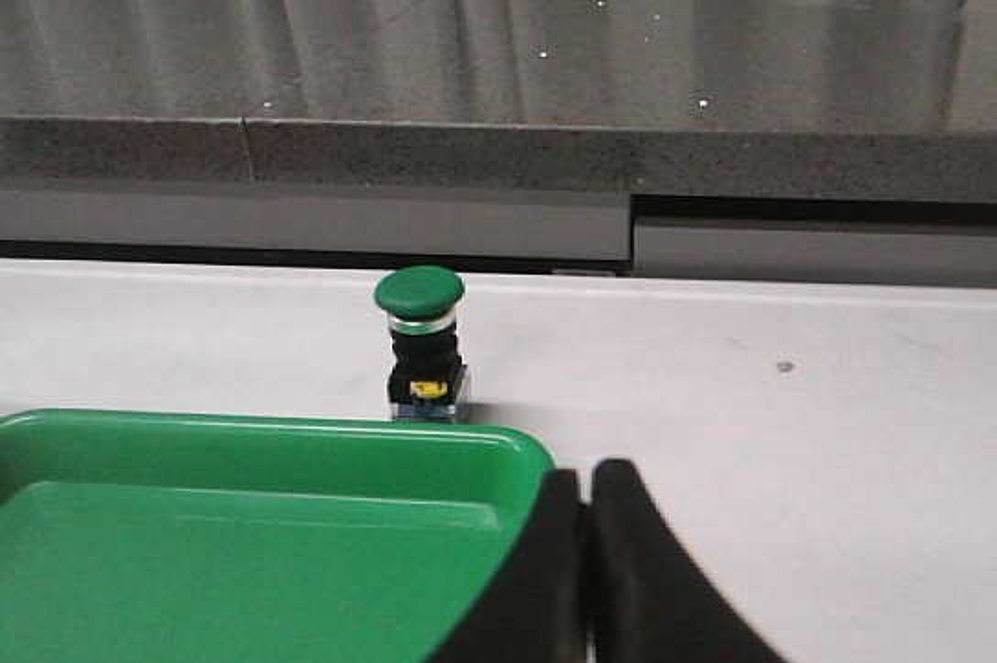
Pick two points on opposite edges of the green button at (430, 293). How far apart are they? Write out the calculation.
Real size ≈ 3.7 cm
Edge pixels: (374, 293), (462, 293)
Apparent size = 462 − 374 = 88 px
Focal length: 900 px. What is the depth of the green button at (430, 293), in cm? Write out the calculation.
Depth = focal length × real size ÷ apparent size = 900 × 3.7 ÷ 88 = 37.8 cm
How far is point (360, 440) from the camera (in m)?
0.38
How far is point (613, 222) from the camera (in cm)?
54.7
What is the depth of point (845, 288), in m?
0.54
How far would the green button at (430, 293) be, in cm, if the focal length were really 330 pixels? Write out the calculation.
Depth = focal length × real size ÷ apparent size = 330 × 3.7 ÷ 88 = 13.9 cm
